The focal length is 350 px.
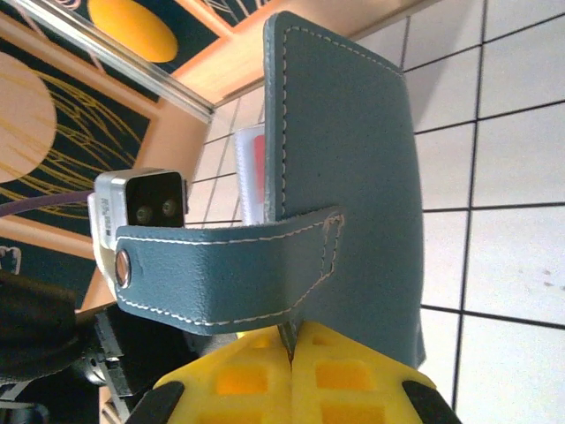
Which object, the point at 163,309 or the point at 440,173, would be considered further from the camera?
the point at 440,173

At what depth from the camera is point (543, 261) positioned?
0.28 metres

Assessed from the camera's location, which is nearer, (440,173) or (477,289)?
(477,289)

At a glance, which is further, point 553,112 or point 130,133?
point 130,133

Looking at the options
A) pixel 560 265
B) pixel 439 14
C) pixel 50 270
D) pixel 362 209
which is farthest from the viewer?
pixel 50 270

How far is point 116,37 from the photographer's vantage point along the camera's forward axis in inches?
29.27

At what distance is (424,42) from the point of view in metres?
0.45

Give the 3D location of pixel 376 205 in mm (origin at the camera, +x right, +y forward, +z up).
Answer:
(33, 121, 4)

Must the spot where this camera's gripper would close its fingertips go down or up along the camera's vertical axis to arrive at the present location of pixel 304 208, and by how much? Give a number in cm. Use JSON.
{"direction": "up", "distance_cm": 3.6}

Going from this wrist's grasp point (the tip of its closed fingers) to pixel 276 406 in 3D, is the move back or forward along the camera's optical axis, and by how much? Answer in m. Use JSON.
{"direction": "back", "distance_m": 0.037}

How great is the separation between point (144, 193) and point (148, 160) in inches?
27.58

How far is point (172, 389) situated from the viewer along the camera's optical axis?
61 millimetres

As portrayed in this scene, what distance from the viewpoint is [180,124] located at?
885 millimetres

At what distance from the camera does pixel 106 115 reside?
769 mm

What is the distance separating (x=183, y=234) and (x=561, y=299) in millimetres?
317

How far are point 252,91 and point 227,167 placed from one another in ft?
0.58

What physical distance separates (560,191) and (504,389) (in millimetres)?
170

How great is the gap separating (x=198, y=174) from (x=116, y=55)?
31.4 cm

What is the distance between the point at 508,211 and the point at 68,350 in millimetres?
362

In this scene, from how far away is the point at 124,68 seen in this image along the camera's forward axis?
78.4cm

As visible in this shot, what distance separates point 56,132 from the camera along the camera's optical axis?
70.2 cm

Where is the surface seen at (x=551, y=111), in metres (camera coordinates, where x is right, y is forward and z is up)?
(0.248, 0.318, 0.096)

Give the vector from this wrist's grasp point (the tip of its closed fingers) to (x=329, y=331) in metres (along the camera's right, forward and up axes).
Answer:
(0.010, -0.008, 0.006)

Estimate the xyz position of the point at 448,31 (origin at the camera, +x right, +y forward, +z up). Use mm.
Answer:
(208, 431, 230)

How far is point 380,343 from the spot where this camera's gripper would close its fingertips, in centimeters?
5.2

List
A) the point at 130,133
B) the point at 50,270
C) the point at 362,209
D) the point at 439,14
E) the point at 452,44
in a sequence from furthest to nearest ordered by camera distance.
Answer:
the point at 130,133, the point at 50,270, the point at 439,14, the point at 452,44, the point at 362,209

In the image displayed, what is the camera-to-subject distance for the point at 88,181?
2.420 ft
